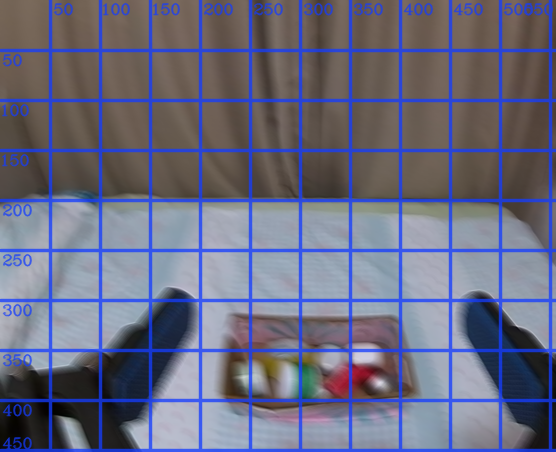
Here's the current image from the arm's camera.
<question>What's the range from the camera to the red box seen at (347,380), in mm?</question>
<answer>515</answer>
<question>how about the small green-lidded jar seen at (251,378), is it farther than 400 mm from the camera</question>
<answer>Yes</answer>
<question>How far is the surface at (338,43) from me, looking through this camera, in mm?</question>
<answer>773</answer>
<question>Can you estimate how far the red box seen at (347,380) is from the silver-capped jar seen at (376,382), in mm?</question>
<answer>53</answer>
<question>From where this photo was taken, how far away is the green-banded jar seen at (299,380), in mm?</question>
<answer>452</answer>
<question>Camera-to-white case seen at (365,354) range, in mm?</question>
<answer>534</answer>
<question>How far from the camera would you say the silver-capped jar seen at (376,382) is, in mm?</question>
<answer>497</answer>
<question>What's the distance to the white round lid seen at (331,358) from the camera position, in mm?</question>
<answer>551</answer>
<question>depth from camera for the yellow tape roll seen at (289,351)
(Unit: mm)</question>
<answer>556</answer>
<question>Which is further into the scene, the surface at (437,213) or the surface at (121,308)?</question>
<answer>surface at (437,213)</answer>
